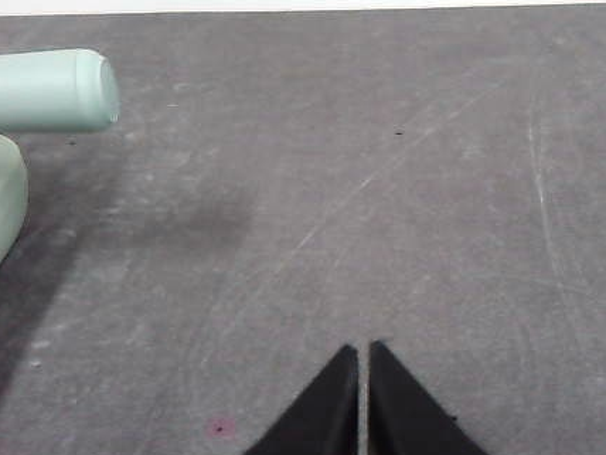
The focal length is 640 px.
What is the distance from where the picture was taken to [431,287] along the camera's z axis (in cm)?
31.3

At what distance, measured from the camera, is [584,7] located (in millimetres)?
675

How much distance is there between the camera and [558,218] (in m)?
0.35

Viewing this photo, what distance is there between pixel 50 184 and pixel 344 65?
26.7cm

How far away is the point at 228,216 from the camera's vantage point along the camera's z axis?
1.219ft

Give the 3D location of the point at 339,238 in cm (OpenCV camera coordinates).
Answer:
(2.0, 0.6, 34.9)

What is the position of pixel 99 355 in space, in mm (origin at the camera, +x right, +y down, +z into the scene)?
(-87, 55, 288)

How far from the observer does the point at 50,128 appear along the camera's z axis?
0.24 m

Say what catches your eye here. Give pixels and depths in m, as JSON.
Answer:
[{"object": "tabletop", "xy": [462, 199], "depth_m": 0.375}]

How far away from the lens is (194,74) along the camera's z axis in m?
0.55

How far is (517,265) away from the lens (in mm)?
323

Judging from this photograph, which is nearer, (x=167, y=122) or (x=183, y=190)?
(x=183, y=190)

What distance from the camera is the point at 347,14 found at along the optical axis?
0.67 m

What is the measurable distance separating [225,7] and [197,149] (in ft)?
1.03

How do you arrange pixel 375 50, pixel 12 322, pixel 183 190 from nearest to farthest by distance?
pixel 12 322 < pixel 183 190 < pixel 375 50

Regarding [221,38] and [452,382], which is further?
[221,38]

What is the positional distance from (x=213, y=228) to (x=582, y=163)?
240 mm

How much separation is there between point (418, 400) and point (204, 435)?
0.17 meters
